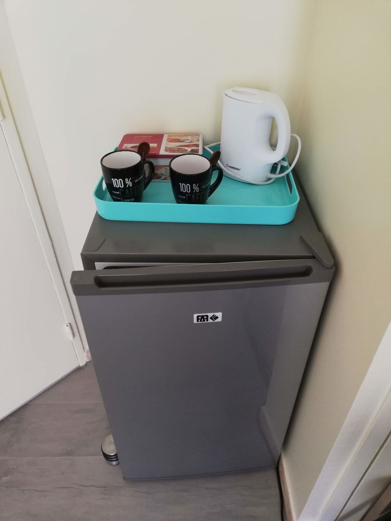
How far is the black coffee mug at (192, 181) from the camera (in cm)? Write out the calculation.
Edge pixels: (169, 176), (223, 176)
Real size ≈ 11.5 cm
Size in the image = 223 - 169 = 54 px
Focal length ≈ 410 px
Distance = focal length * real size / size in the image = 410 * 11.5 / 54 = 87.3 cm
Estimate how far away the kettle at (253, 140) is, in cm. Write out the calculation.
Edge pixels: (254, 88), (254, 181)
Real size ≈ 22.4 cm
Size in the image = 181 - 88 = 93 px
Distance = focal length * real size / size in the image = 410 * 22.4 / 93 = 98.8 cm
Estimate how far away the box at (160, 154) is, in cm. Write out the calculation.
Edge pixels: (118, 150), (202, 148)
Real size ≈ 21.5 cm
Size in the image = sqrt((202 - 118)^2 + (150 - 148)^2) = 84 px
Distance = focal length * real size / size in the image = 410 * 21.5 / 84 = 104.9 cm
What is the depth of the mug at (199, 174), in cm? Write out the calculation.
Edge pixels: (169, 174), (223, 174)
Real size ≈ 11.5 cm
Size in the image = 223 - 169 = 54 px
Distance = focal length * real size / size in the image = 410 * 11.5 / 54 = 87.3 cm
